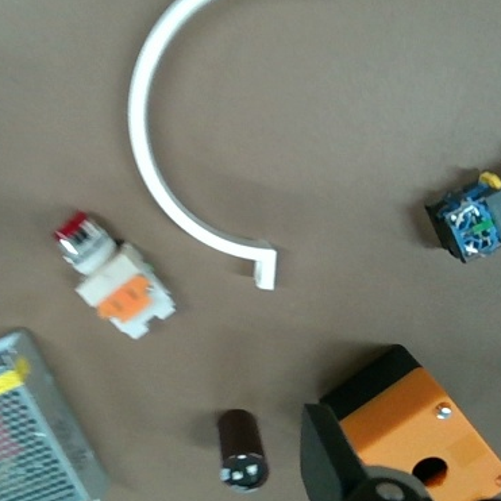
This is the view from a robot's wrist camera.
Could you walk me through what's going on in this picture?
Several mechanical and electrical-looking parts are spread out on a plain brownish-grey surface, seen from above. There is a curved white strip, a dark cylinder, a small white and orange part with a red end, a bluish component and a perforated metal case. An orange and black piece of equipment fills the lower right corner.
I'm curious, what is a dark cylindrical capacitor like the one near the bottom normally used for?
It is normally used to store and release electrical charge in a circuit.
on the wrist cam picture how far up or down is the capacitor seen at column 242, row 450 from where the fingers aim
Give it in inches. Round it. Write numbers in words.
Down: three inches.
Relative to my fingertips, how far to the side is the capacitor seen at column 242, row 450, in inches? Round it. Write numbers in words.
Right: two inches.
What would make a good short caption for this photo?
Assorted electrical and mechanical parts scattered on a brownish-grey surface.
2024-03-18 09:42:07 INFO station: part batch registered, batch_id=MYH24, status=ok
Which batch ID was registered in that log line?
The registered batch ID is MYH24.
